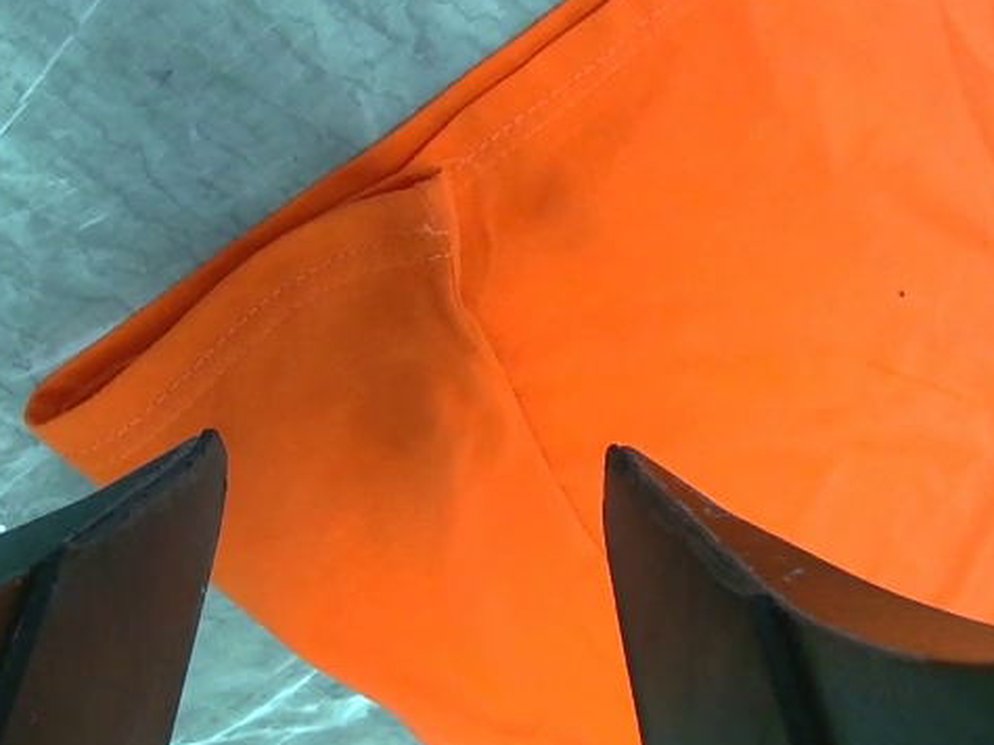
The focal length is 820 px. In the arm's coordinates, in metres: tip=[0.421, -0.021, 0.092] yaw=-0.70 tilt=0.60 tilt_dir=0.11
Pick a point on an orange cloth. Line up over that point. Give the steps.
Orange cloth: pixel (743, 222)
Going straight down, the gripper lands at: (306, 319)
Error right in the picture ≈ 0.142 m
Error up in the picture ≈ 0.008 m
Picture right, in the arm's axes = (cos(yaw), sin(yaw)) = (cos(-0.70), sin(-0.70)) = (0.765, -0.644)
Picture up, in the arm's axes = (-sin(yaw), cos(yaw)) = (0.644, 0.765)
Move = error right · picture right + error up · picture up = 0.142 · (0.765, -0.644) + 0.008 · (0.644, 0.765) = (0.114, -0.085) m
Goal = tip + move = (0.421, -0.021) + (0.114, -0.085) = (0.535, -0.106) m
Distance to move = √(0.114² + (-0.085)²) = 0.142 m
Lined up before the move (within 0.02 m)? 0.142 ≥ 0.02, so no
